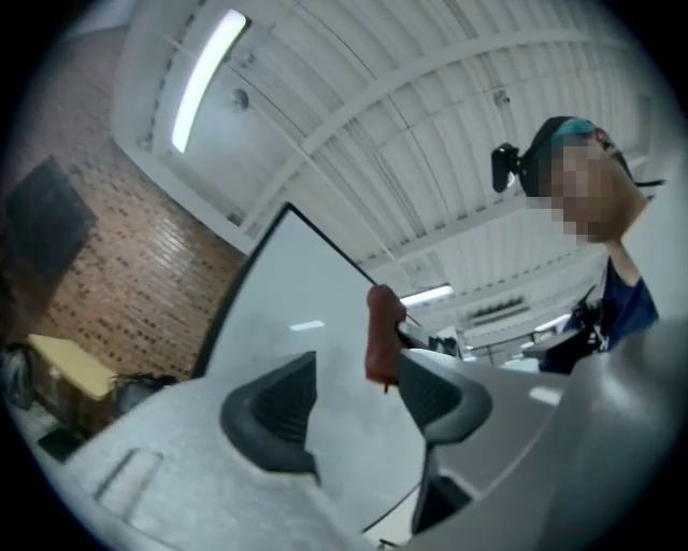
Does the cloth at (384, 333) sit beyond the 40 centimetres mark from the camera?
No.
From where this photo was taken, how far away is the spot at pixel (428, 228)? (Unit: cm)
About 176.7 centimetres.
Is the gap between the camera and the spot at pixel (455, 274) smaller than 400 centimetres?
Yes.
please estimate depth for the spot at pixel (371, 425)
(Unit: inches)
About 16.1 inches.
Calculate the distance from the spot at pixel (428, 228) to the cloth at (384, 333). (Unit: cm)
About 187.7 centimetres.
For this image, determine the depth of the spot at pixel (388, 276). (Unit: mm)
About 2409 millimetres.
